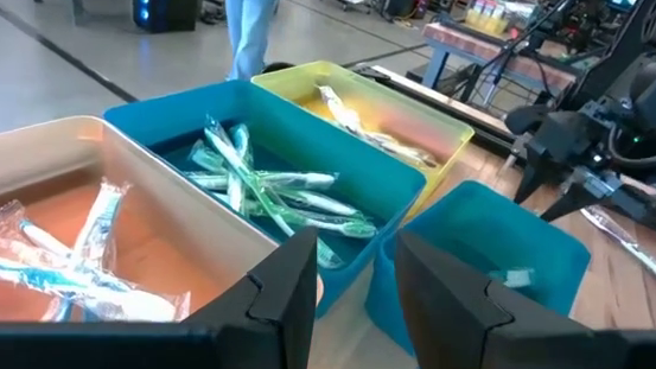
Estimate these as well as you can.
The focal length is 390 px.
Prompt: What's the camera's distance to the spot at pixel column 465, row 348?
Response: about 0.065 m

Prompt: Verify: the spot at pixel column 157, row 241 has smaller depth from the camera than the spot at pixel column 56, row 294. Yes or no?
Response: no

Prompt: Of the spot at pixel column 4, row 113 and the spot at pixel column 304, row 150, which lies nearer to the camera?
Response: the spot at pixel column 304, row 150

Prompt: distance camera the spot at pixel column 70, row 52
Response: about 2.503 m

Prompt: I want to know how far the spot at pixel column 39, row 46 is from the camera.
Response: about 2.462 m

